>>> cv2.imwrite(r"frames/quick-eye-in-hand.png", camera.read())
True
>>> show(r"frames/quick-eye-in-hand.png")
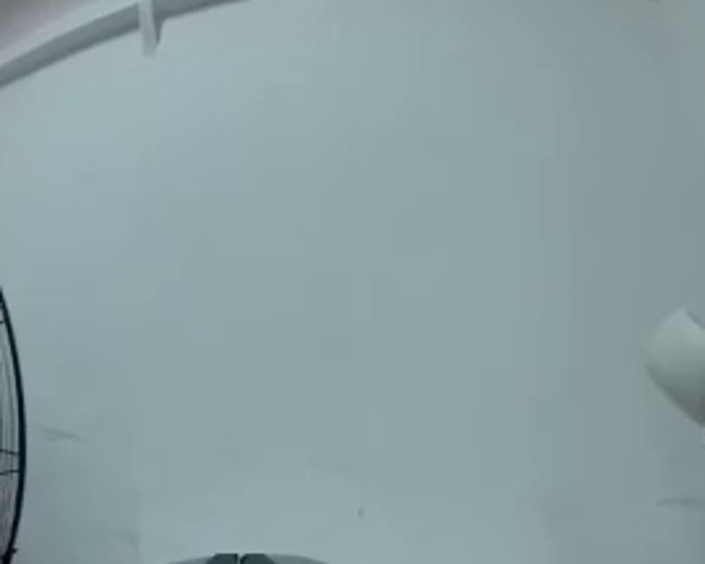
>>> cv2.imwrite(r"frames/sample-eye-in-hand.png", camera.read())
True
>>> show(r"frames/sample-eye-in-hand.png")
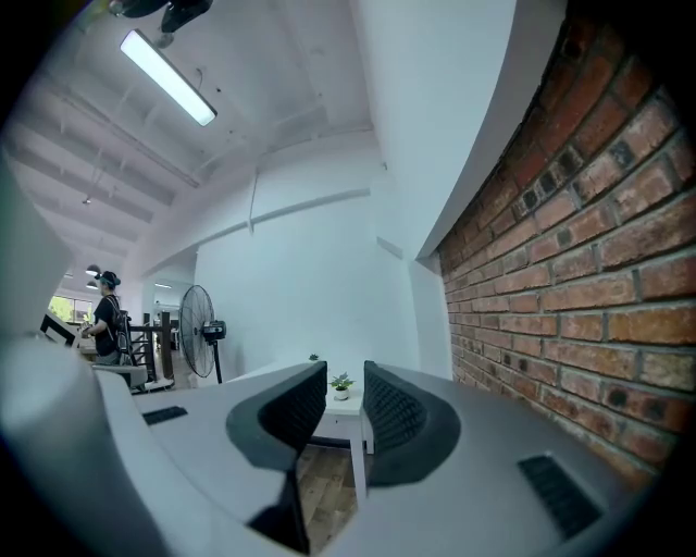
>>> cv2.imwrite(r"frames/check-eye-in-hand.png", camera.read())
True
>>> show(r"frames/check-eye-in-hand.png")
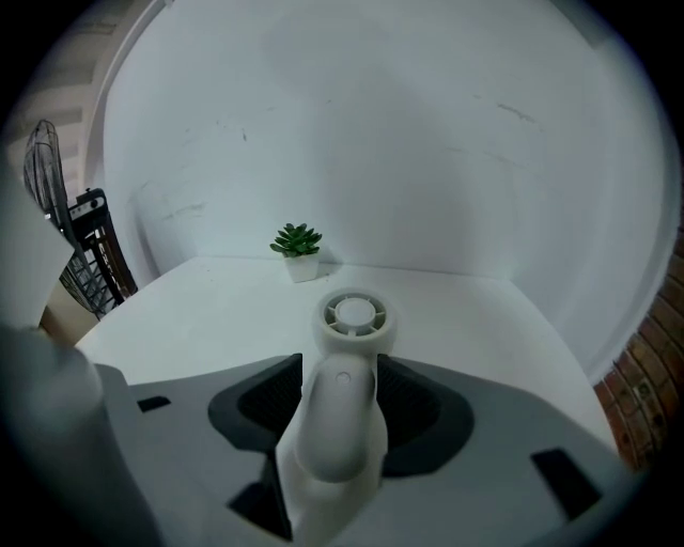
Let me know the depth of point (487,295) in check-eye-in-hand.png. Around 0.198m.
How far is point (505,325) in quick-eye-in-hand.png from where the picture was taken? I'd estimate 0.553m.
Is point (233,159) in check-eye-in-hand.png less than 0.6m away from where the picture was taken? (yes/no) Yes.
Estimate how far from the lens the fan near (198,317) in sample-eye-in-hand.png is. 1.037m, roughly.
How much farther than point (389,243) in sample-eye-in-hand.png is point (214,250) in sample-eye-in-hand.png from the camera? About 0.557m further away.
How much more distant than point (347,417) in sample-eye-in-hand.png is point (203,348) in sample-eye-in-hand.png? Roughly 0.534m.
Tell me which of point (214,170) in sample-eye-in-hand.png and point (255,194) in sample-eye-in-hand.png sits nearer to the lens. Point (255,194) in sample-eye-in-hand.png is closest.
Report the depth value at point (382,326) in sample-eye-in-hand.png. Depth: 1.075m.
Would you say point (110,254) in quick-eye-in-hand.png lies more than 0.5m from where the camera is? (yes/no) Yes.
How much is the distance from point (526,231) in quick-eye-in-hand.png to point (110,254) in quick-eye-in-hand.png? Straight line: 0.700m.
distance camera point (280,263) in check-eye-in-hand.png It's about 0.302m away.
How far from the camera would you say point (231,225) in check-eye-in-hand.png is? That's 0.303m.
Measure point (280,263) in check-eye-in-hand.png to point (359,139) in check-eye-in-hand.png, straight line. 0.252m or so.
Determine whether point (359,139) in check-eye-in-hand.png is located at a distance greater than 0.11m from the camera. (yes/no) Yes.
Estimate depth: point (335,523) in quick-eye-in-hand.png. Close to 0.469m.
